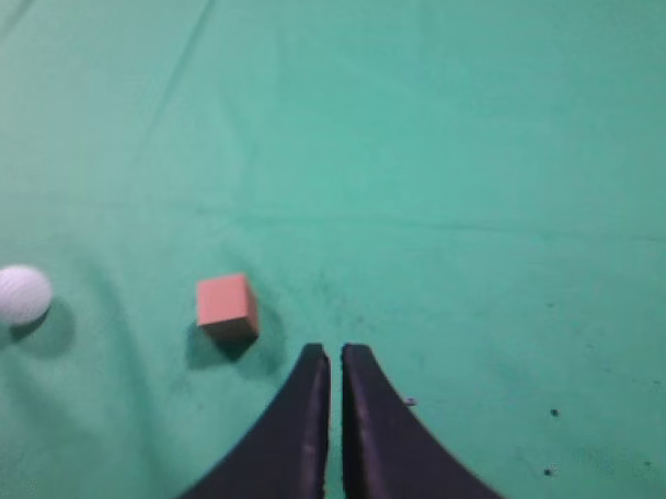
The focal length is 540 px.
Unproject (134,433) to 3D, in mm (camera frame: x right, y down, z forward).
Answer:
(-115, 107, 318)

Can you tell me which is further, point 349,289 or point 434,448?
point 349,289

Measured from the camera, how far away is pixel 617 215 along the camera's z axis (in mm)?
349

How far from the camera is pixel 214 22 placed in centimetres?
52.5

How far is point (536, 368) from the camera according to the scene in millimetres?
306

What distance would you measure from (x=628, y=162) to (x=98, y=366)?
37.7cm

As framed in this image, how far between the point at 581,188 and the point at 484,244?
0.08m

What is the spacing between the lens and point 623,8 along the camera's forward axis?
45.6 centimetres

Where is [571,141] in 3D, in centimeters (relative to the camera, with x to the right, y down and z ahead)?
(17.1, -7.8, 38.6)

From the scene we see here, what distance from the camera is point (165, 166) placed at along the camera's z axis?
428 millimetres

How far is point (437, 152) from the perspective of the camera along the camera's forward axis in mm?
398

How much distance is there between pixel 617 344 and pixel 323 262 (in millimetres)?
181

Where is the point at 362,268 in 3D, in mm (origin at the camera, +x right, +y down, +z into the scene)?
(19, 13, 355)

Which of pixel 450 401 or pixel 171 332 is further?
pixel 171 332

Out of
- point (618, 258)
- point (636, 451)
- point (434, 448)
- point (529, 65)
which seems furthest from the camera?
point (529, 65)

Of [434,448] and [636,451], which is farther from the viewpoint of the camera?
[636,451]

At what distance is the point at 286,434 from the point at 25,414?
318 mm

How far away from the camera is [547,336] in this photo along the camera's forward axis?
1.032 ft

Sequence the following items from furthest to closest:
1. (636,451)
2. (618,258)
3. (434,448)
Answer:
(618,258), (636,451), (434,448)

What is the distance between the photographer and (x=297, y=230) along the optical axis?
1.240 ft

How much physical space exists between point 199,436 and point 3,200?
26.5 cm

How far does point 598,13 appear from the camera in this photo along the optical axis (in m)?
0.46

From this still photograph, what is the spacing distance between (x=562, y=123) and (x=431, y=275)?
0.16 meters
